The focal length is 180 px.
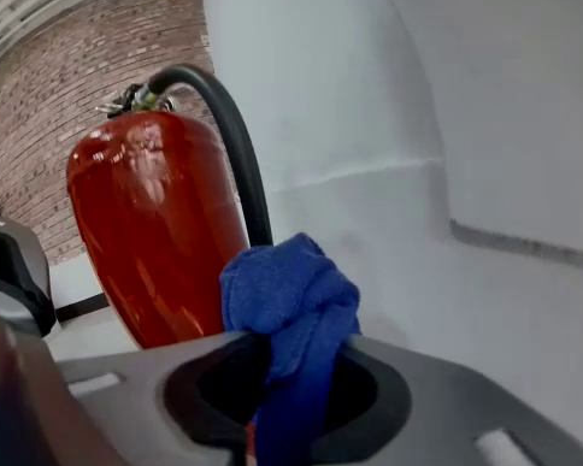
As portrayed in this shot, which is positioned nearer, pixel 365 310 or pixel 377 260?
pixel 377 260

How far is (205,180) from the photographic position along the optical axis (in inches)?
4.21

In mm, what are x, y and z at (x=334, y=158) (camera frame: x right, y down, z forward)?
(48, -84, 193)

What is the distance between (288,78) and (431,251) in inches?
11.04

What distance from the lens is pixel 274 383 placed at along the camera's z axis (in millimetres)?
73

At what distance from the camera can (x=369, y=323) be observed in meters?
0.190

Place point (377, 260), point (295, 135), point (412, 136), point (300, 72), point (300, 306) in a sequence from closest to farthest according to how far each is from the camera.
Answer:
point (300, 306), point (412, 136), point (377, 260), point (300, 72), point (295, 135)

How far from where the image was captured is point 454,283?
0.295 ft

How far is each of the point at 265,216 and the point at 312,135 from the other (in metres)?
0.165

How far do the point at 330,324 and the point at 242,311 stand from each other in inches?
1.80

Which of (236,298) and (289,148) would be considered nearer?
(236,298)

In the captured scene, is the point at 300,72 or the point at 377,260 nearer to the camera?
the point at 377,260

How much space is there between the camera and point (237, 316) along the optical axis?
0.298 feet

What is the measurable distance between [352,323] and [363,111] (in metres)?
0.162

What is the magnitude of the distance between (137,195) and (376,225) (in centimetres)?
18.4

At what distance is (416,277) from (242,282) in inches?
4.87

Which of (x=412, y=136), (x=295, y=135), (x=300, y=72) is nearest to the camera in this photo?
(x=412, y=136)

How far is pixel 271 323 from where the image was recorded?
82 mm

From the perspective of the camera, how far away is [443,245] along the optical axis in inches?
3.70

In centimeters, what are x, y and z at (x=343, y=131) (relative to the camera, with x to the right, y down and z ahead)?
(5.2, -10.1, 16.5)

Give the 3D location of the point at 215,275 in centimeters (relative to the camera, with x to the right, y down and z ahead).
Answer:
(-5.0, 2.7, 11.2)

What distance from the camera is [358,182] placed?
16.2 cm

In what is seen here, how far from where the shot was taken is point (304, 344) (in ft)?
0.238
